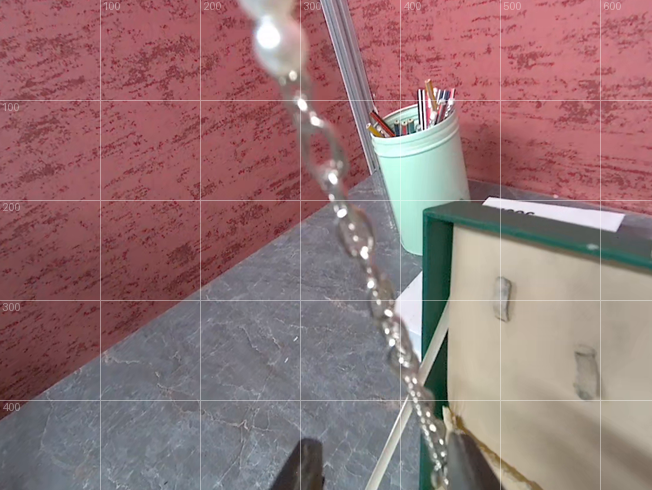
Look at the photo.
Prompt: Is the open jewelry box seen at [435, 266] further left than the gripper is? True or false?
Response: False

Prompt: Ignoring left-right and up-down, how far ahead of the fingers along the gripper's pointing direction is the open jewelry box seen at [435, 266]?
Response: ~10.9 cm

